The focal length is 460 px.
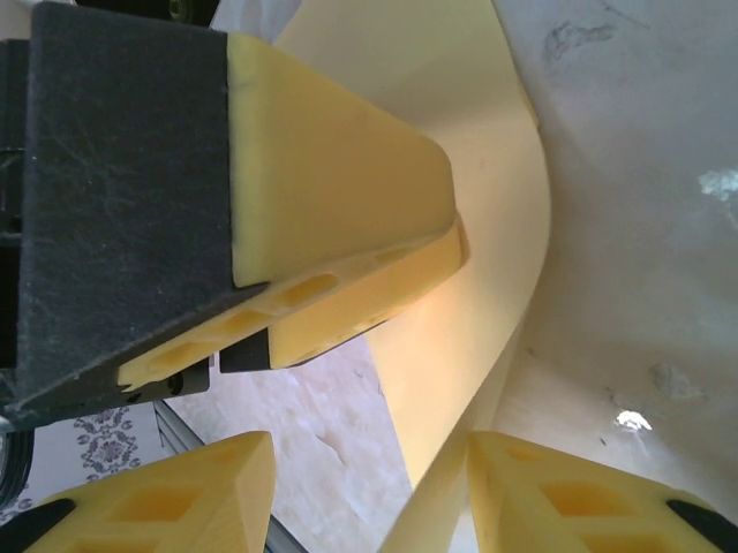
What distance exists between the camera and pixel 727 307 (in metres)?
0.078

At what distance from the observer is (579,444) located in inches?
4.18

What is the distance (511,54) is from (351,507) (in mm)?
193

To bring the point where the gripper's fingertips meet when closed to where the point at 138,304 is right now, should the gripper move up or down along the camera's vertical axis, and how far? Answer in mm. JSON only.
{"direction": "up", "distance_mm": 33}

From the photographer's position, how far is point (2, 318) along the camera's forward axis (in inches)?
2.67

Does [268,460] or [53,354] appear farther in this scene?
[268,460]

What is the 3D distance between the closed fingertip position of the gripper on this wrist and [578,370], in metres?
0.051

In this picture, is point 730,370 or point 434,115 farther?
point 434,115

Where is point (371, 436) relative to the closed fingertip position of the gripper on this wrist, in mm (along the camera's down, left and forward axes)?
(27, 0, 90)

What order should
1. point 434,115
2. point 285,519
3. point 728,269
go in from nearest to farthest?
point 728,269
point 434,115
point 285,519

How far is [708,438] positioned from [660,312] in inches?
0.97

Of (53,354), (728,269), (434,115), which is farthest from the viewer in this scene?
(434,115)

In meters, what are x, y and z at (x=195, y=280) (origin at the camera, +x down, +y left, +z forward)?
(0.000, 0.020, 0.052)

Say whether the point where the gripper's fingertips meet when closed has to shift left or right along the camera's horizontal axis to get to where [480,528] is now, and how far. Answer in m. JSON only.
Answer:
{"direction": "right", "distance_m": 0.020}

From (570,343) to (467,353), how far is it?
3.8cm

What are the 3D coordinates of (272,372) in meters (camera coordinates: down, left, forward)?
(0.052, 0.055, 0.257)

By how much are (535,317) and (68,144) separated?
9.8 centimetres

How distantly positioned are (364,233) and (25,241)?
0.040 metres

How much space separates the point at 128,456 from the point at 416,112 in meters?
0.706

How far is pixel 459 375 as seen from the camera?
0.467 ft

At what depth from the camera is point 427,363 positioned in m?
0.147

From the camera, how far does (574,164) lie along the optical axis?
0.313 feet

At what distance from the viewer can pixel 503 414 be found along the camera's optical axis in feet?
0.409

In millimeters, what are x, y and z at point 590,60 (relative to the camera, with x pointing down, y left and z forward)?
(-44, -44, 89)

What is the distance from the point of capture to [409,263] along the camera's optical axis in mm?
116

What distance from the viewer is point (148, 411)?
2.169 feet

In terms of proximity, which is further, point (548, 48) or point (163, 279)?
point (548, 48)
